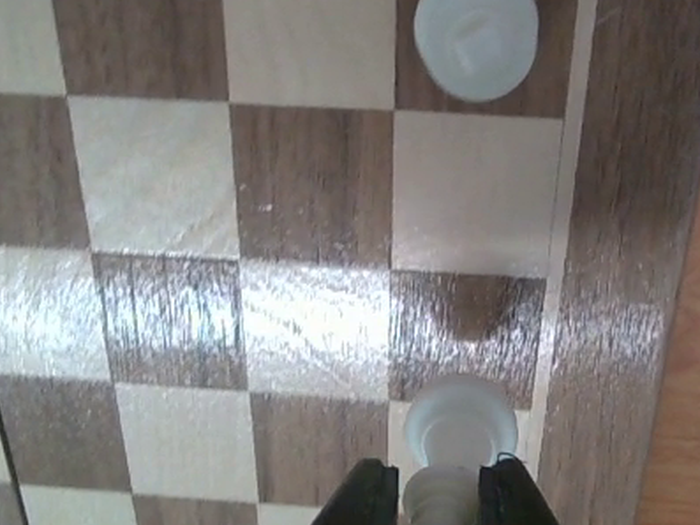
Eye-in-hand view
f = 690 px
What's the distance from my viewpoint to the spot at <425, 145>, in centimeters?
approximately 12.3 cm
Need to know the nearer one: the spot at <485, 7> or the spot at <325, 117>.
the spot at <485, 7>
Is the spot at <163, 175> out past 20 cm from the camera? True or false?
false
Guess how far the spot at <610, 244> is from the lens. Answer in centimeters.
approximately 12.4 cm
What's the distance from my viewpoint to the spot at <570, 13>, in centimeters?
approximately 11.0 cm
